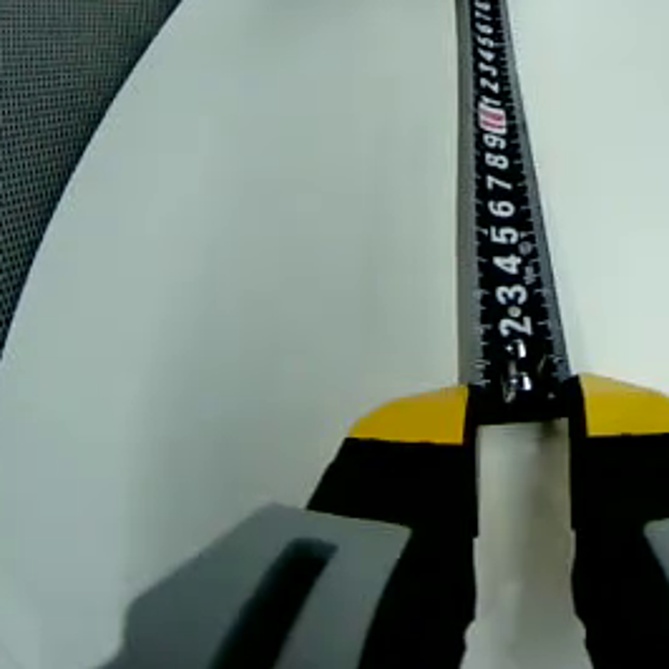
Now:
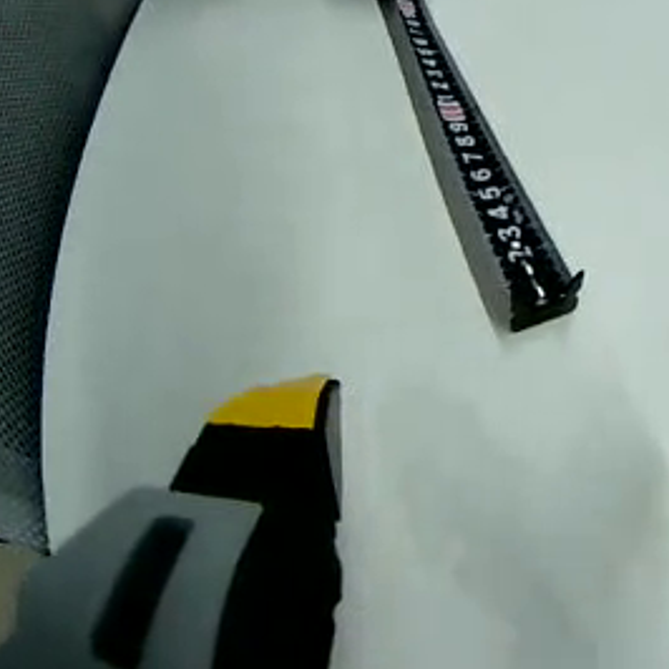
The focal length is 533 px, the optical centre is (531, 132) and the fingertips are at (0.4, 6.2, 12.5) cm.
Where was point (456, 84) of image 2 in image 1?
[507, 83]
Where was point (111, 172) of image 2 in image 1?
[138, 123]
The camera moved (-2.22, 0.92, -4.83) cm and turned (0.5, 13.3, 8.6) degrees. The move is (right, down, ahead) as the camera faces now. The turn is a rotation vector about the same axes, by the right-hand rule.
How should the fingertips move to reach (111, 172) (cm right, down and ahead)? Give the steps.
Match in image 1: (138, 123)
Lens distortion: large, but it mostly cancels out here
With the camera's turn undone = (138, 123) rotated by (-0.5, -13.3, -8.6) degrees = (-93, 210)
Shift in x = -93 − 111 = -204 px
Pixels from centre = -93 − 531 = -624 px
Depth = (focal length × move right − pixels from centre × move ahead) / shift = (533 × (-2.22) − (-624) × (-4.83)) / (-204) = (-1183.26 − 3013.92) / (-204) = -4197.18 / (-204) = 20.6 cm
Right of the camera ≈ -21.0 cm
Down from the camera ≈ 2.0 cm
From the fingertips = (right, down, depth) − fingertips = (-21.0, 2.0, 20.6) − (0.4, 6.2, 12.5) = (-21.4, -4.2, 8.1) cm
Between the fingers? no
